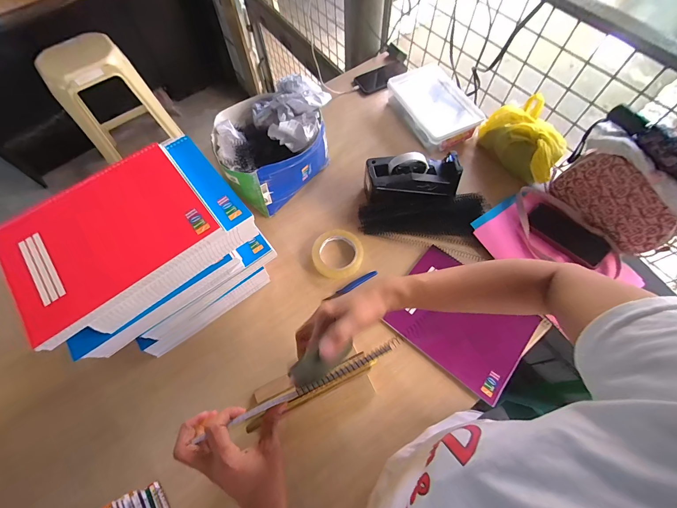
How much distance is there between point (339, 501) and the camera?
0.486 meters

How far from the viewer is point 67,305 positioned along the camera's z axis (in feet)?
1.266

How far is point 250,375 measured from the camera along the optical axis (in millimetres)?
566

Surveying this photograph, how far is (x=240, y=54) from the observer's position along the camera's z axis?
1967mm

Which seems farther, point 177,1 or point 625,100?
point 177,1

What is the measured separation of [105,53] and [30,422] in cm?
168.7

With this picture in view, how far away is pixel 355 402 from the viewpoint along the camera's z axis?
540 millimetres

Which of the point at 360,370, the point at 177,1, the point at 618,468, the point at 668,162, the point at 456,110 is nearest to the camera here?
the point at 618,468

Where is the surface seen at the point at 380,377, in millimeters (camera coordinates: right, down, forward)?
(77, 222, 557)

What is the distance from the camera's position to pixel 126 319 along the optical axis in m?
0.436

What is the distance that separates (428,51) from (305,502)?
1100 millimetres

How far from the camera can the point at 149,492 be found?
464mm

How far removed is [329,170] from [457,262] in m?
0.377

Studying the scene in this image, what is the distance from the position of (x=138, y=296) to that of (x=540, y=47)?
35.53 inches

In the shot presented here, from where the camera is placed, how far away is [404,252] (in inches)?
25.67

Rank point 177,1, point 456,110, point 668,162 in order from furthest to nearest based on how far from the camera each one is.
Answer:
point 177,1
point 456,110
point 668,162

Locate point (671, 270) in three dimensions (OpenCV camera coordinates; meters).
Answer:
(0.798, 0.040, 0.741)

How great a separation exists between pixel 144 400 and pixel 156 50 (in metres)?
2.346

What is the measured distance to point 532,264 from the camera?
0.343m

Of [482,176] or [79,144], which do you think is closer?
[482,176]

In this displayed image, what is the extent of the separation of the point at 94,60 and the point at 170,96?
3.004 ft

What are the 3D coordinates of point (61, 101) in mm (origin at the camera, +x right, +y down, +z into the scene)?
(-1348, -742, 1506)
